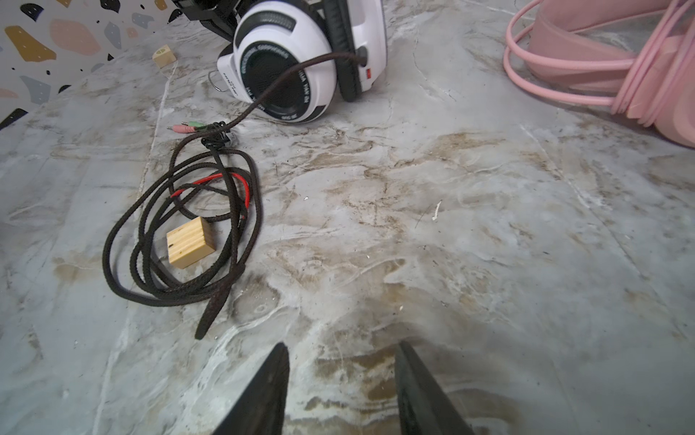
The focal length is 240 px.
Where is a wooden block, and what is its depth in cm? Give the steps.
Pixel: (191, 242)
Edges: (181, 225), (199, 259)
Apparent span = √((199 - 181)² + (259 - 225)²) = 38 px
Actual span ≈ 3.3 cm
Distance = focal length × actual span / apparent span = 240 × 3.3 / 38 = 20.8 cm
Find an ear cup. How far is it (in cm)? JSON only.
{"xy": [300, 56], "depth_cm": 20.3}
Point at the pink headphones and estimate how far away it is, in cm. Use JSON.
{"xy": [602, 68], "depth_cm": 18.3}
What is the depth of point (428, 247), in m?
0.179
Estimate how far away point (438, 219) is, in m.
0.188
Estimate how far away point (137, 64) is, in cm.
41.5
